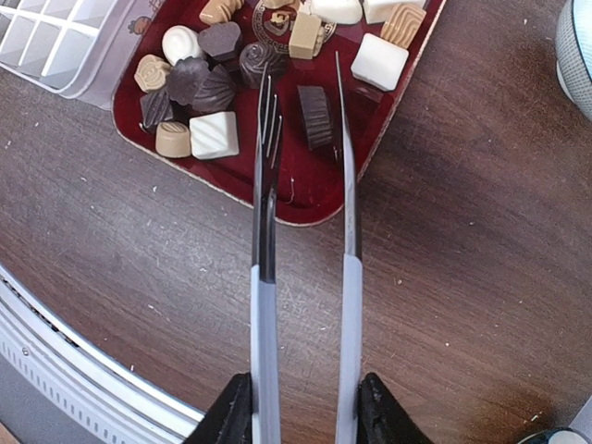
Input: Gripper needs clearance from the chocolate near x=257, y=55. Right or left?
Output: Right.
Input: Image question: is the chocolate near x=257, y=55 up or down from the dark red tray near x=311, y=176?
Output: Up.
